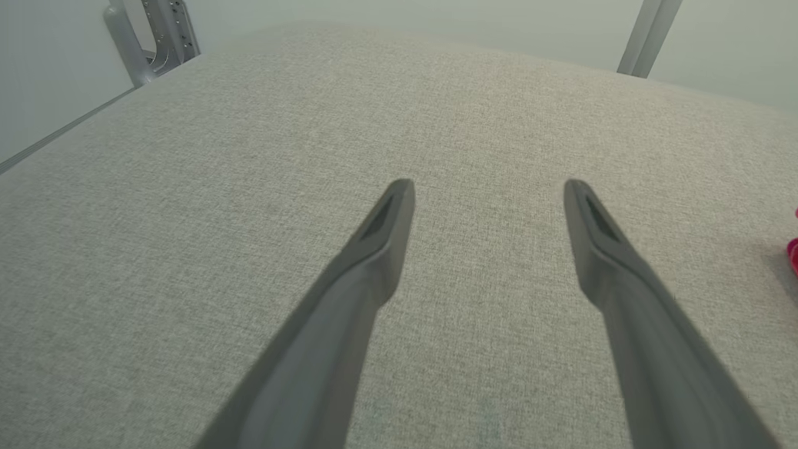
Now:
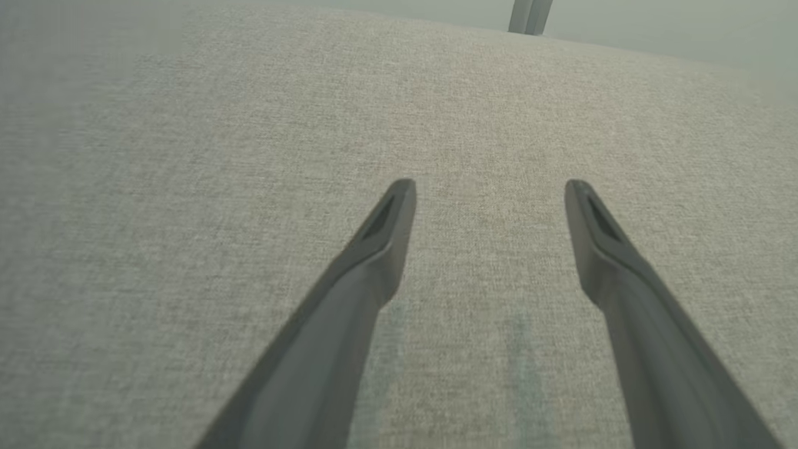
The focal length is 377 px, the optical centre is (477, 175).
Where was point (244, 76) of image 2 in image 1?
[459, 88]
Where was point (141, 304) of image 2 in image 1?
[438, 193]
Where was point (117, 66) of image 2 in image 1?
[386, 74]
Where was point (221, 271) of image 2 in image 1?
[475, 186]
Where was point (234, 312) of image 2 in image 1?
[486, 205]
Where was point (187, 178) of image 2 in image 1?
[445, 139]
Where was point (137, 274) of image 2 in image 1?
[433, 180]
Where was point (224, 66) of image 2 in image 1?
[446, 81]
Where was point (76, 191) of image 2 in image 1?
[389, 137]
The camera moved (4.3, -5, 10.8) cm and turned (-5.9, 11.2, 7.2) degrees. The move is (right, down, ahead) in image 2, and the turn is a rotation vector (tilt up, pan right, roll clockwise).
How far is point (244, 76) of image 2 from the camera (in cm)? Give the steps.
In image 1: (459, 88)
Lens distortion: small
Corrected for the turn = (459, 88) rotated by (5.9, -11.2, -7.2) degrees = (368, 50)
Shift in x = 368 - 244 = 124 px
Pixels from centre = 368 - 477 = -109 px
Depth = (focal length * move right - pixels from centre * move ahead) / shift = (377 * 4.3 - (-109) * 10.8) / 124 = (1621.1 - (-1177.2)) / 124 = 2798.3 / 124 = 22.6 cm
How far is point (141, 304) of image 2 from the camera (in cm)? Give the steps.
In image 1: (438, 193)
Lens distortion: too large to triangulate
Depth: about 12.2 cm
